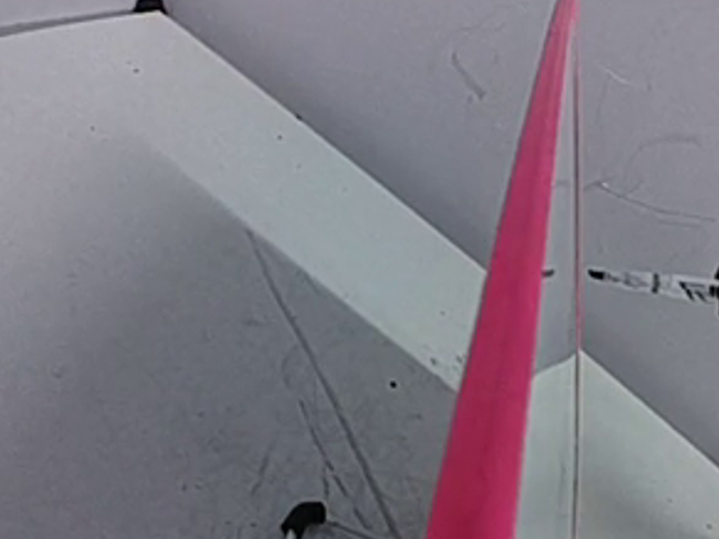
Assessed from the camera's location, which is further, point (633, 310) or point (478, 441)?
point (633, 310)

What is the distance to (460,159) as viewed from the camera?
28.13 inches

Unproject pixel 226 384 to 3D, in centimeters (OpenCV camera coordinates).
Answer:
(-7.2, 6.0, 44.5)

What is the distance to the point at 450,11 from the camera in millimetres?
682

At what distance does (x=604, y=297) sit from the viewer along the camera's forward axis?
2.261 feet

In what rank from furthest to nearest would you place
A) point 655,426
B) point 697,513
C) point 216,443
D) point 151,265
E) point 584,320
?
point 584,320, point 655,426, point 697,513, point 151,265, point 216,443

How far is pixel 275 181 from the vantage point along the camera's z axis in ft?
2.074

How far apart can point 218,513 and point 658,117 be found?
1.495 feet

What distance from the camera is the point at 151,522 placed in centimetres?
35.6

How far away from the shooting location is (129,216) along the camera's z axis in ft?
1.688

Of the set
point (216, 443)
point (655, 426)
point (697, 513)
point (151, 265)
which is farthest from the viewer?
point (655, 426)

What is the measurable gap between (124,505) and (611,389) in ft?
1.412

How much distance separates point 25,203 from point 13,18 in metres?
0.266

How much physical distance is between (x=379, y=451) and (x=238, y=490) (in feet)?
0.323

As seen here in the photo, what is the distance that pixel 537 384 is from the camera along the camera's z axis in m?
0.596

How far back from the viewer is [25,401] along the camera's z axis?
14.54 inches

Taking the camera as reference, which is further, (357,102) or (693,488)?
(357,102)

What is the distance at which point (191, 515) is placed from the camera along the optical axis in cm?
36.9

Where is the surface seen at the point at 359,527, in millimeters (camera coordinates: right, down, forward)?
(-2, 130, 412)

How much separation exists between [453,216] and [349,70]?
0.523 feet

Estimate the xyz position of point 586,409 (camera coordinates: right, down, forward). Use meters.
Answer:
(0.170, 0.104, 0.610)

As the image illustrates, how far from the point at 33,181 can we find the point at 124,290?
0.100 metres

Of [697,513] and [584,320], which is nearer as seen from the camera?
[697,513]
